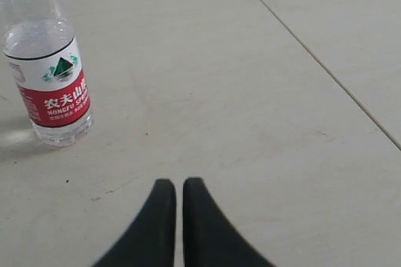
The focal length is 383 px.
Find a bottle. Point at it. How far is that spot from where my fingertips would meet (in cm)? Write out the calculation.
Where the fingertips would meet: pixel (180, 204), depth: about 12.0 cm
Bottle: pixel (44, 48), depth: about 33.2 cm
Ahead = object depth - fingertip depth = 33.2 - 12.0 = 21.2 cm
Right of the fingertips: about -11.8 cm
Down from the fingertips: about -7.8 cm
Total distance = sqrt(ahead^2 + right^2 + down^2) = sqrt(21.2^2 + (-11.8)^2 + (-7.8)^2) = 25.5 cm
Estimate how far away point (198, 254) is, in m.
0.076
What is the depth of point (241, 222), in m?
0.359
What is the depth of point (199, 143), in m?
0.426
